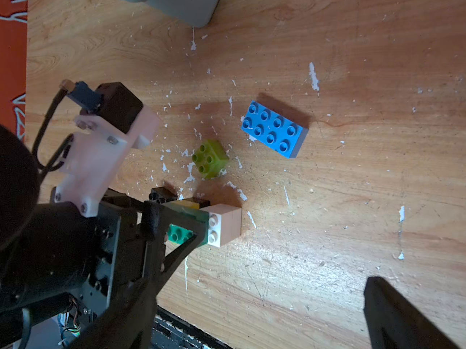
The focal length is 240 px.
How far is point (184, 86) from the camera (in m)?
0.33
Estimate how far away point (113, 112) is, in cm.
19.5
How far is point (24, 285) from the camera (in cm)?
14.9
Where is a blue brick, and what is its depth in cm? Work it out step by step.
Pixel: (274, 129)
Endpoints: (245, 116), (301, 146)
Size in pixels = sqrt((301 - 245)^2 + (146 - 116)^2) = 64 px
Real size ≈ 6.6 cm
Depth = focal length * real size / size in pixels = 240 * 6.6 / 64 = 24.8 cm
